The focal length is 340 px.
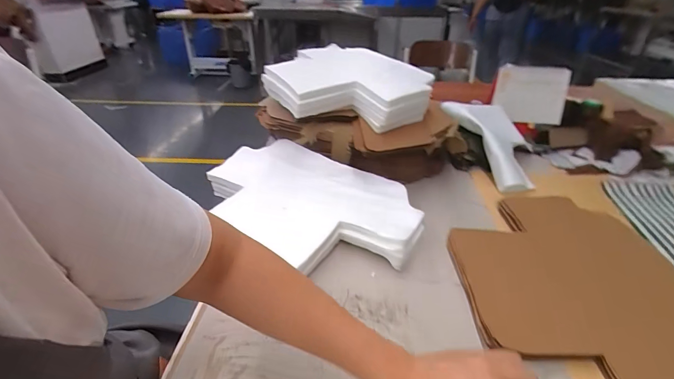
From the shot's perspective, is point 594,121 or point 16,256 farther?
point 594,121

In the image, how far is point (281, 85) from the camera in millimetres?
704

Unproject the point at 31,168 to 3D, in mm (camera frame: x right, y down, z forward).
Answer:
(-141, -10, 156)

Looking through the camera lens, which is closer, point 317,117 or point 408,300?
point 408,300

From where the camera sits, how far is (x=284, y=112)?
736 mm

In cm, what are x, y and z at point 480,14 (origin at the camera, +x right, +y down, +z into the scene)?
(106.0, -129.2, 249.0)

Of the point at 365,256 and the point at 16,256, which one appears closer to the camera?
the point at 16,256

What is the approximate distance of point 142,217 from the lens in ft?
0.730

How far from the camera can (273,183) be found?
0.640m

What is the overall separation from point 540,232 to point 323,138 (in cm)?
43.8

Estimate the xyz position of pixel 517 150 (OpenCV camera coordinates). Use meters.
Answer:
(0.438, -0.095, 0.816)

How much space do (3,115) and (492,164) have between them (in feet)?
2.437

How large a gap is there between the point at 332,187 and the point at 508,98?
0.526 meters

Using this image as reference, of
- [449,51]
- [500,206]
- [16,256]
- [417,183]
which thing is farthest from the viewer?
[449,51]

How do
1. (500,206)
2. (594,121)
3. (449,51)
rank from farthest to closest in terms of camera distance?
1. (449,51)
2. (594,121)
3. (500,206)

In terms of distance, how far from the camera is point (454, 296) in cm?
48.5

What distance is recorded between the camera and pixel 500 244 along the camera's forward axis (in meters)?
0.555

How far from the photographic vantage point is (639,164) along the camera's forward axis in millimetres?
741

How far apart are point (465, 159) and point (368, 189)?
27.0 centimetres

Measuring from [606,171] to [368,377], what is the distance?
2.432ft

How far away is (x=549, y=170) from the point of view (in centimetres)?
76.7

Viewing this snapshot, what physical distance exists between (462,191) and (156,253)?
1.991ft

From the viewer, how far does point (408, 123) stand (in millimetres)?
674
